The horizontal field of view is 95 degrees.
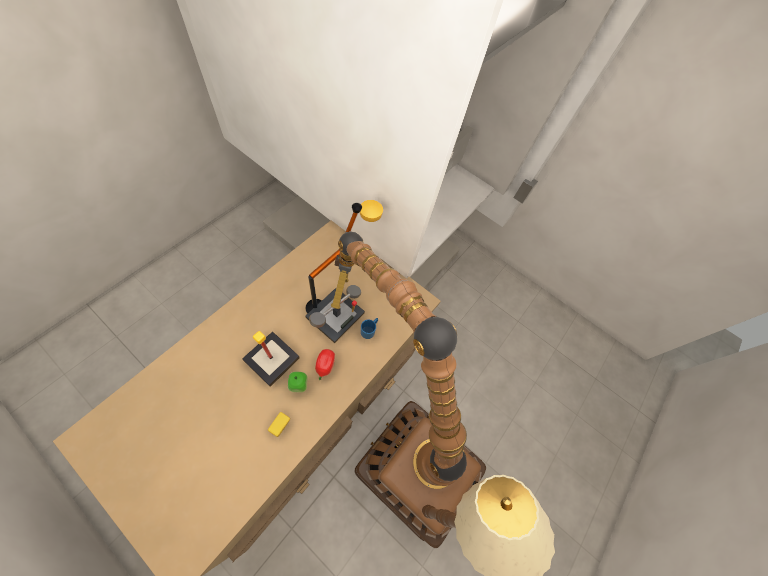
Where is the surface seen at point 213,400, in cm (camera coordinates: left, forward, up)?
(74.1, 154.5, -48.9)

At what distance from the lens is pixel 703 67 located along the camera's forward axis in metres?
1.541

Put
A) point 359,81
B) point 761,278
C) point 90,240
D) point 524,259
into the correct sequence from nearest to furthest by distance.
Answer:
1. point 359,81
2. point 761,278
3. point 90,240
4. point 524,259

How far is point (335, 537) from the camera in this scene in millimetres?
2065

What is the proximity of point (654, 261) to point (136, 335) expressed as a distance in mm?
3488

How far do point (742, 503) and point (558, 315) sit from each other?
1509mm

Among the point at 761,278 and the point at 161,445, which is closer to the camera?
the point at 161,445

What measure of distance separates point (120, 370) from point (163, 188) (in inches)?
49.83

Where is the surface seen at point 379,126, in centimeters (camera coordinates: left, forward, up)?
(1.7, 132.0, 60.0)

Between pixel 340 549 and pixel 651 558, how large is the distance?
1.664 meters

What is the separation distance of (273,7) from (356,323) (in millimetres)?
1316

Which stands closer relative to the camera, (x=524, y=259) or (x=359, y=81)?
(x=359, y=81)

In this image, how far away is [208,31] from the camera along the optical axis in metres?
1.641

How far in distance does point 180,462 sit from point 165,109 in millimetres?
1986

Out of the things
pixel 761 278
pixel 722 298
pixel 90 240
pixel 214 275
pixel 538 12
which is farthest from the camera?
pixel 214 275

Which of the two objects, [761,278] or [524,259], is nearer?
[761,278]

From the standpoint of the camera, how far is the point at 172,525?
1.326 meters

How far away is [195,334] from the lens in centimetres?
167.3

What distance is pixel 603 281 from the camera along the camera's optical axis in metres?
2.592

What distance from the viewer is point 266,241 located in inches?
116.98

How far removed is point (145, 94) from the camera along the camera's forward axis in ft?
6.605

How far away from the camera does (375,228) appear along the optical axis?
1.812 m

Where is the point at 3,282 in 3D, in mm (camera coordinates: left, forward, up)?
(2189, 2045, 32)
